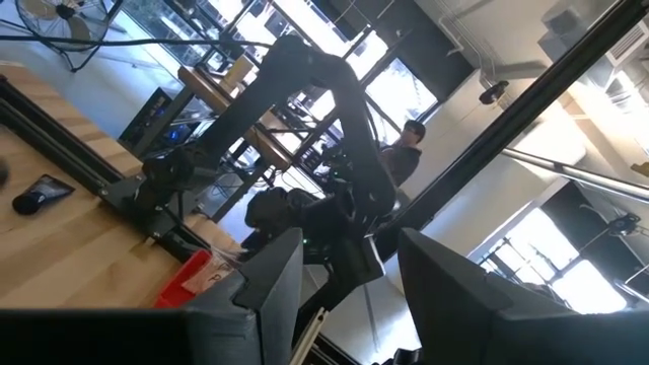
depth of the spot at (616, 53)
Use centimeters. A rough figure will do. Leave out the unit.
229
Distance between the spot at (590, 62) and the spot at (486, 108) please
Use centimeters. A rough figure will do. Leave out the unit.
431
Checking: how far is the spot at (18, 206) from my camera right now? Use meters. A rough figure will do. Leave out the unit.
0.43
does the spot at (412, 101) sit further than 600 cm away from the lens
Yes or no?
No.
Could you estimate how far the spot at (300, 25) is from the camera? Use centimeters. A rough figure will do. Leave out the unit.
401
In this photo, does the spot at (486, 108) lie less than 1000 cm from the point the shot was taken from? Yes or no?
Yes.
